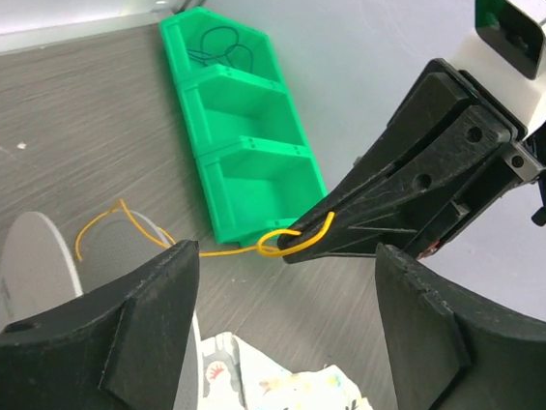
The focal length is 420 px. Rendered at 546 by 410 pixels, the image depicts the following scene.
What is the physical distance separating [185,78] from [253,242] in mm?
252

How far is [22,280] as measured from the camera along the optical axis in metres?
0.28

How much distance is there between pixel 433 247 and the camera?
9.63 inches

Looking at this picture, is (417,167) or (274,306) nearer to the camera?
(417,167)

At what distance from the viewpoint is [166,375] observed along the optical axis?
112 mm

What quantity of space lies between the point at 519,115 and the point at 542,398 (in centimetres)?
18.0

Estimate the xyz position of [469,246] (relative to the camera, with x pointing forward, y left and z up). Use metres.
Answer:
(0.734, -0.354, -0.074)

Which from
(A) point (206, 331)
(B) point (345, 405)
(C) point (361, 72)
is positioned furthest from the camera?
(C) point (361, 72)

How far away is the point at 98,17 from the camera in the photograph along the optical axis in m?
0.61

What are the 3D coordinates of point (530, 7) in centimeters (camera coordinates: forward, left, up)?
(16.3, -10.5, 8.1)

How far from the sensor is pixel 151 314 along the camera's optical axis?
10.0 cm

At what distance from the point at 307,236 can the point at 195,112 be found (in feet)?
1.34

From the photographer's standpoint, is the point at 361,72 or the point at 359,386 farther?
the point at 361,72

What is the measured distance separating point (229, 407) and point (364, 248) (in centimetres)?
30.6

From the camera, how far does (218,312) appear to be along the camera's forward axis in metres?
0.51

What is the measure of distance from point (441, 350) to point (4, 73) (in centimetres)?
54.0

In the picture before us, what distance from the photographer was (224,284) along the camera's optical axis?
531mm

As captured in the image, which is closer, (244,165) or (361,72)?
(244,165)

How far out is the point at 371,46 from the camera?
25.81 inches

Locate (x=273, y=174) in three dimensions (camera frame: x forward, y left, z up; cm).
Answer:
(65.1, -0.1, 4.7)

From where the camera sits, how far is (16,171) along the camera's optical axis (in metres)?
0.43

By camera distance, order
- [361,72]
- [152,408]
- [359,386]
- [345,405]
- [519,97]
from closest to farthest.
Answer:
[152,408] → [519,97] → [345,405] → [359,386] → [361,72]

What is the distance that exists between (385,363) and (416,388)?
2.007 feet
